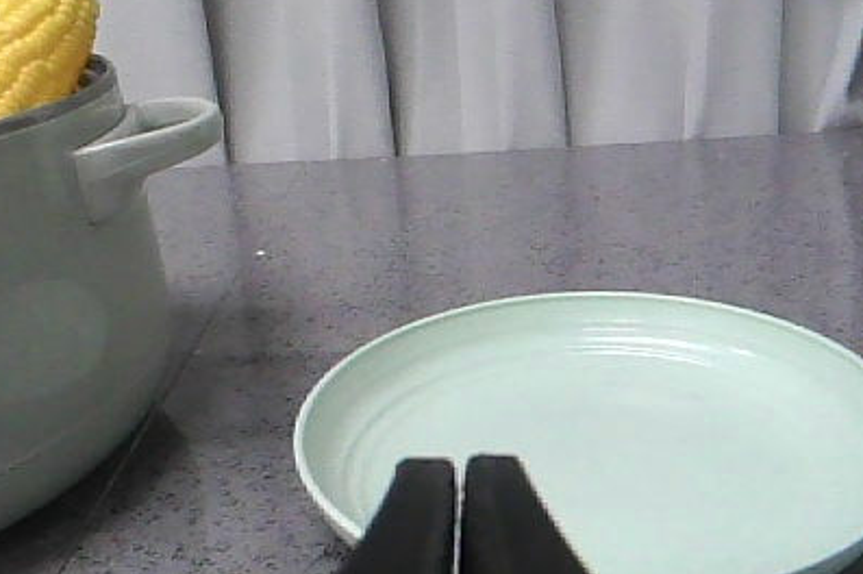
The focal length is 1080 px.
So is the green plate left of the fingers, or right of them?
right
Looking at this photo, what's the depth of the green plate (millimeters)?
360
